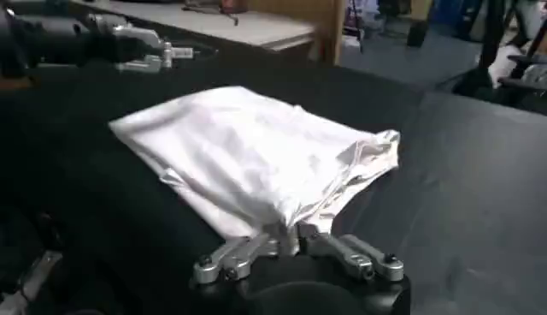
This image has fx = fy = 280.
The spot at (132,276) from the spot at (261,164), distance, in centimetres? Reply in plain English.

Straight-line distance, the spot at (132,276) to the spot at (261,164): 15.0 cm.

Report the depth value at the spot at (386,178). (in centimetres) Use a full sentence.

The spot at (386,178) appears at a camera distance of 32.9 cm.

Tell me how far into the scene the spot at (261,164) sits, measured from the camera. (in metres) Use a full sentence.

From where the picture was taken, the spot at (261,164) is about 0.292 m away.

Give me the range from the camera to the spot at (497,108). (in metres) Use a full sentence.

The camera sees the spot at (497,108) at a depth of 0.523 m.

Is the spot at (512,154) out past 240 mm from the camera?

Yes

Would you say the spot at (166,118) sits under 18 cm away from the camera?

No

